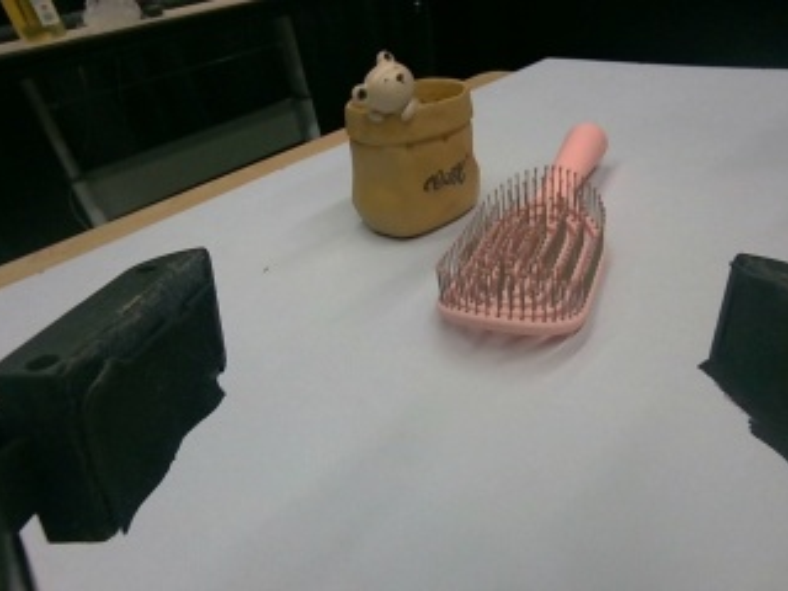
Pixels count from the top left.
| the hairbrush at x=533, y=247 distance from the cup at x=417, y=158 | 92 mm |
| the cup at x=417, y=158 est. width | 75 mm |
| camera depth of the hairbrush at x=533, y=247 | 263 mm |
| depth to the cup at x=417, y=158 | 308 mm |
